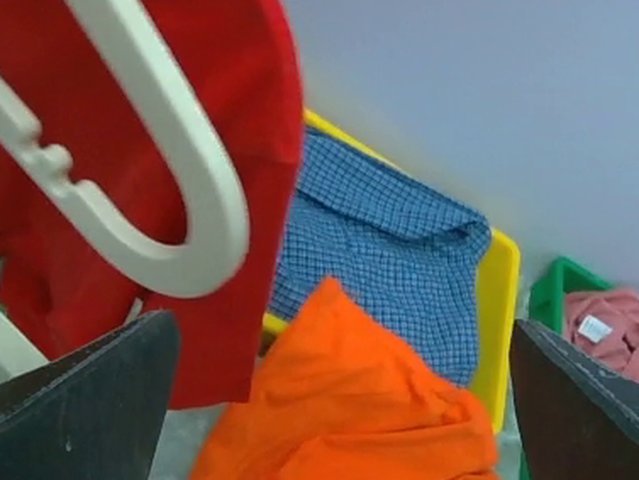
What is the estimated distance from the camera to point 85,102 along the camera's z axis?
0.290 m

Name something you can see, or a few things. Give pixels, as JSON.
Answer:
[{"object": "cream hanger", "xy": [194, 182]}]

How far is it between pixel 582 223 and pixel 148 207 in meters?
0.617

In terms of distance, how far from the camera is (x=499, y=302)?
29.28 inches

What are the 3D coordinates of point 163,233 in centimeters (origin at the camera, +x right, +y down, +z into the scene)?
(-6.6, -0.3, 29.1)

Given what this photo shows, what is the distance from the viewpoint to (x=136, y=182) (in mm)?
287

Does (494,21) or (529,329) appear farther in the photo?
(494,21)

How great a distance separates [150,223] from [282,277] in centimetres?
28.9

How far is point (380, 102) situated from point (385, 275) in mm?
181

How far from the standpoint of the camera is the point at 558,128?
0.665 meters

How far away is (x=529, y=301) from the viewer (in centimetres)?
83.7

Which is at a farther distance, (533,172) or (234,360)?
(533,172)

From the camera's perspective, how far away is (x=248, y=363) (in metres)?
0.340

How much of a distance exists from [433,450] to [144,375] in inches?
21.16

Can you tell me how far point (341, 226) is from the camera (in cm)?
67.6

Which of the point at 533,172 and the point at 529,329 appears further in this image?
the point at 533,172

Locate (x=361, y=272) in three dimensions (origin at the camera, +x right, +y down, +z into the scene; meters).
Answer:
(0.042, 0.032, 0.653)

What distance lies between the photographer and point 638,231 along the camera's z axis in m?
0.758
